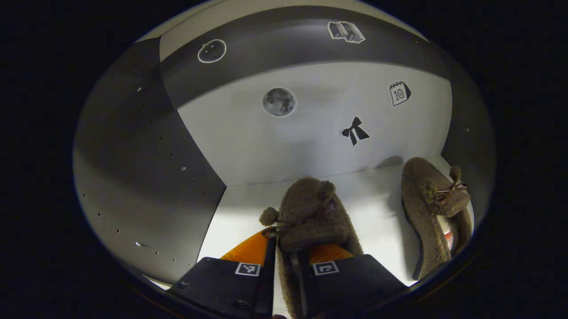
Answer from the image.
What is the true 3D distance from pixel column 390, row 217 to pixel column 353, row 159 in millimetres? Just the number.
=> 119
What is the true 3D distance from pixel column 295, row 84 to pixel column 322, row 72 in millimetres? Just the number.
=> 36
What is the true 3D distance from pixel column 179, row 169 to pixel column 324, row 62 in millimetres? Just the number.
=> 245
Find out if pixel column 295, row 84 is farther than 71mm from the camera
=> yes
